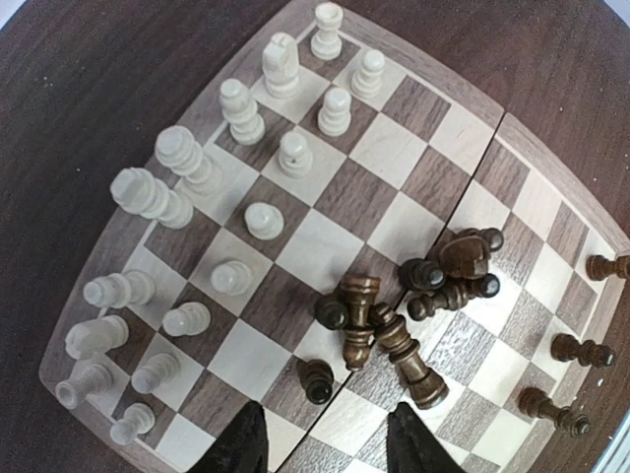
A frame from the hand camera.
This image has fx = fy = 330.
Input: What's the left/right, up/down, in/out move that gets the jaws onto the corner pawn at [333, 117]?
Output: right 0.2 cm, up 8.0 cm, forward 9.4 cm
Input: Tell me how far the end effector's fingertips are from the chequered tan-framed wooden board at [429, 163].
Output: about 12.6 cm
Input: How far left or right of the fingertips is the dark pawn at [418, 275]?
Output: right 3.7 cm
